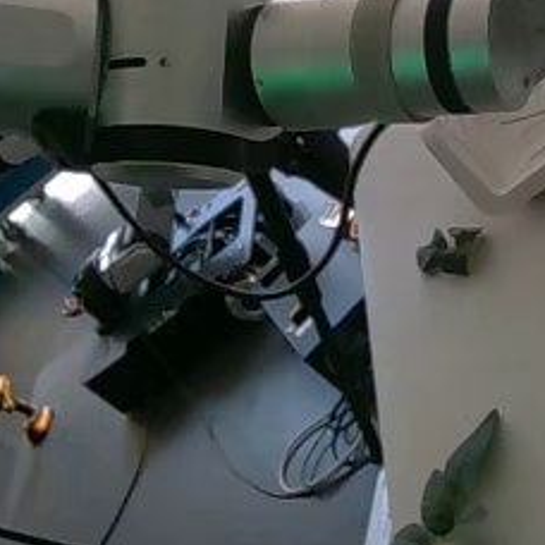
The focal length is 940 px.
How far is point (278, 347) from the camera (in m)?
2.456
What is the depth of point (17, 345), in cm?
372.1
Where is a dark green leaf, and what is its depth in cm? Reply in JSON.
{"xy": [438, 507], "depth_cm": 65.4}
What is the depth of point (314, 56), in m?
0.467
